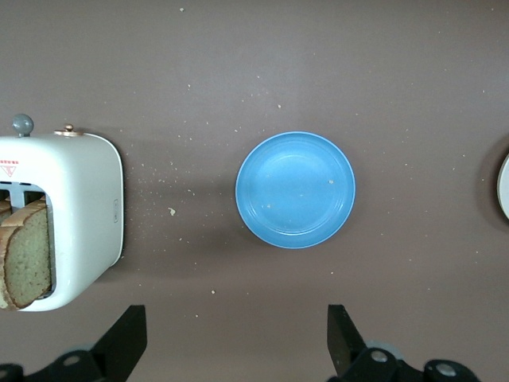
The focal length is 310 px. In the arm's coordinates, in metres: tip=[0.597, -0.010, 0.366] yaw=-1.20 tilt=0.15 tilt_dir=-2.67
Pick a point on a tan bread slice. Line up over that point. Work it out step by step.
Tan bread slice: at (25, 274)
Where the gripper would land: (247, 181)
Error right in the image: about -0.245 m
Error up in the image: about -0.060 m
Image right, in the arm's axes = (cos(yaw), sin(yaw)) = (cos(-1.20), sin(-1.20)) = (0.362, -0.932)
Image up, in the arm's axes = (-sin(yaw), cos(yaw)) = (0.932, 0.362)
Move = error right * image right + error up * image up = -0.245 * (0.362, -0.932) + (-0.060) * (0.932, 0.362) = (-0.145, 0.207) m
New position = tip + move = (0.597, -0.010) + (-0.145, 0.207) = (0.452, 0.197) m
Length of the move = sqrt((-0.145)^2 + 0.207^2) = 0.253 m
Lined up before the move (within 0.02 m)? 0.253 >= 0.02, so no
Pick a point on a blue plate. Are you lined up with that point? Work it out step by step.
Blue plate: at (296, 181)
Where the gripper would land: (247, 181)
Error right in the image: about 0.083 m
Error up in the image: about -0.002 m
Image right, in the arm's axes = (cos(yaw), sin(yaw)) = (cos(-1.20), sin(-1.20)) = (0.362, -0.932)
Image up, in the arm's axes = (-sin(yaw), cos(yaw)) = (0.932, 0.362)
Move = error right * image right + error up * image up = 0.083 * (0.362, -0.932) + (-0.002) * (0.932, 0.362) = (0.028, -0.078) m
New position = tip + move = (0.597, -0.010) + (0.028, -0.078) = (0.625, -0.088) m
Length of the move = sqrt(0.028^2 + (-0.078)^2) = 0.083 m
Lined up (within 0.02 m)? 0.083 >= 0.02, so no
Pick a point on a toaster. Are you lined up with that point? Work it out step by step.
Toaster: at (69, 166)
Where the gripper would land: (247, 181)
Error right in the image: about -0.210 m
Error up in the image: about 0.051 m
Image right, in the arm's axes = (cos(yaw), sin(yaw)) = (cos(-1.20), sin(-1.20)) = (0.362, -0.932)
Image up, in the arm's axes = (-sin(yaw), cos(yaw)) = (0.932, 0.362)
Move = error right * image right + error up * image up = -0.210 * (0.362, -0.932) + 0.051 * (0.932, 0.362) = (-0.028, 0.214) m
New position = tip + move = (0.597, -0.010) + (-0.028, 0.214) = (0.569, 0.204) m
Length of the move = sqrt((-0.028)^2 + 0.214^2) = 0.216 m
Lined up (within 0.02 m)? 0.216 >= 0.02, so no
